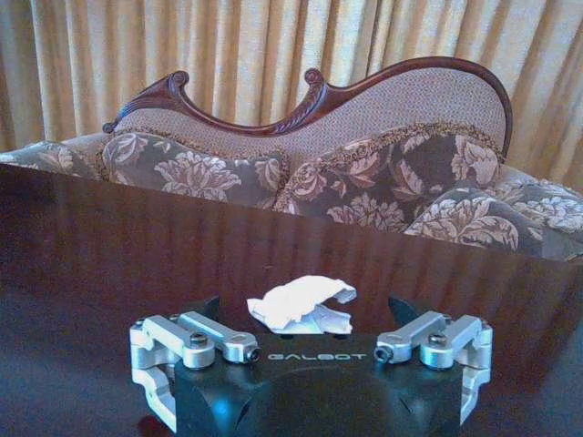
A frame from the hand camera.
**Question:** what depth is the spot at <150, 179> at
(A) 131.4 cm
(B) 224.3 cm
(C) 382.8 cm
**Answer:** A

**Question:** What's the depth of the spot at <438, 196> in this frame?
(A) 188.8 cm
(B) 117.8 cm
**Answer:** B

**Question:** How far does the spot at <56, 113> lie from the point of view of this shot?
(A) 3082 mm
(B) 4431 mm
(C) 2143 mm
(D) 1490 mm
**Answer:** C

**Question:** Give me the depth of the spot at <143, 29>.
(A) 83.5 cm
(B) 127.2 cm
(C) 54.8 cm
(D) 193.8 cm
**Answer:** D

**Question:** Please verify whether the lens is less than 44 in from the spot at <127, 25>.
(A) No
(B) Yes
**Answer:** A

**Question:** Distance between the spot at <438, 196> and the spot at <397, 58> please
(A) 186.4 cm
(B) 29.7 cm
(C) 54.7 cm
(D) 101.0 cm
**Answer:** D

